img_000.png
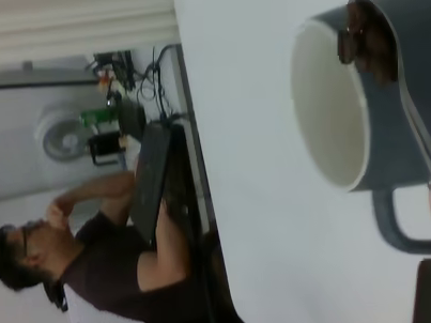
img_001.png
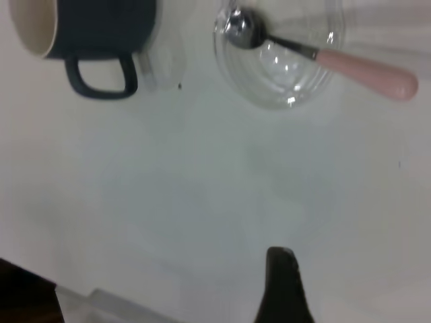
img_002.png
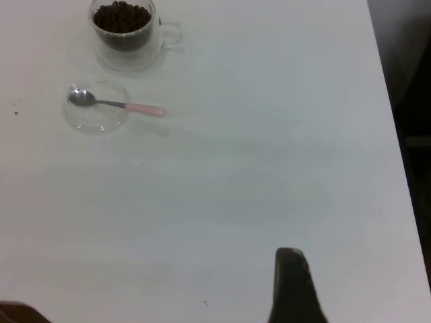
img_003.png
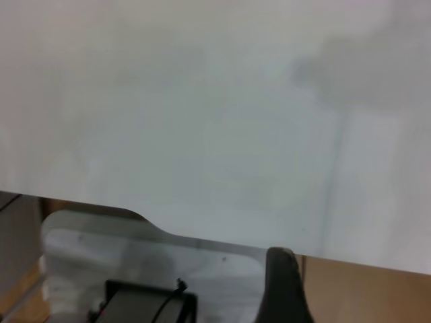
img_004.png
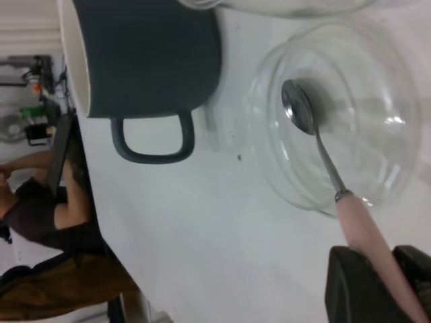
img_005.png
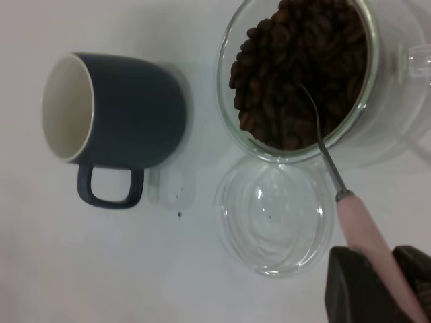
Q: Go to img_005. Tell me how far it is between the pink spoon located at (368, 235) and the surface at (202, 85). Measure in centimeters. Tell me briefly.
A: That's roughly 23.6 cm.
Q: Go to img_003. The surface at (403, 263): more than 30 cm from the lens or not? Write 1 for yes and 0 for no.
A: 1
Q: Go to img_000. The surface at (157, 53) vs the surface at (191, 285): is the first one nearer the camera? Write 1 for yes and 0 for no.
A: 1
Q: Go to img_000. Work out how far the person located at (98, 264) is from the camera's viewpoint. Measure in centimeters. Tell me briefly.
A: 215.4 cm from the camera.
